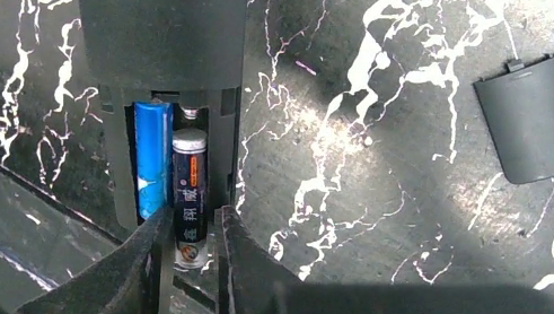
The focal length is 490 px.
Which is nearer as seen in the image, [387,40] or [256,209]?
[387,40]

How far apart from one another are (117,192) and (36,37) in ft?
0.69

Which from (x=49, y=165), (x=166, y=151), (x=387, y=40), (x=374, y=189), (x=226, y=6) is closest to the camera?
(x=226, y=6)

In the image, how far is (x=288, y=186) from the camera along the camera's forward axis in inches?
11.48

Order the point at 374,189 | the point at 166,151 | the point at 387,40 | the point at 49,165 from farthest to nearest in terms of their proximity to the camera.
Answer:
the point at 49,165 → the point at 374,189 → the point at 387,40 → the point at 166,151

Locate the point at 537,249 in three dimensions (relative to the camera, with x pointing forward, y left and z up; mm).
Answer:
(273, -135, -48)

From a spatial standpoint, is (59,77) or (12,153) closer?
(59,77)

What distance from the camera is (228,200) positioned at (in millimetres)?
144

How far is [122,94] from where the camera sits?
0.381 feet

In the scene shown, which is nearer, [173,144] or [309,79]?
[173,144]

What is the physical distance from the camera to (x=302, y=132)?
0.918ft

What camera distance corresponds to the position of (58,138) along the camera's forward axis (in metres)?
0.32

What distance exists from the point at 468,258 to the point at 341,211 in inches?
2.85

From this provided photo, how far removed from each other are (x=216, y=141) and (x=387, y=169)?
166 mm

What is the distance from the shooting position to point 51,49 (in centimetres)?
29.6

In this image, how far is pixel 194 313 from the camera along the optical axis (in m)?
0.34

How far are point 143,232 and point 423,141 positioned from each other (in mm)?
190

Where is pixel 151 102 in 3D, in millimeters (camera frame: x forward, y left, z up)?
(119, 31, 14)

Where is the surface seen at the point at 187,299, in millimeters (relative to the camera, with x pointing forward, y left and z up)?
(334, 62, -99)

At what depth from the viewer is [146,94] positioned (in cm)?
11.6

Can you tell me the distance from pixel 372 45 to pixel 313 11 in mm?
35

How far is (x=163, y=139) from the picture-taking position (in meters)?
0.12

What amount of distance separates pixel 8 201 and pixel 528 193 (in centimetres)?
33.8
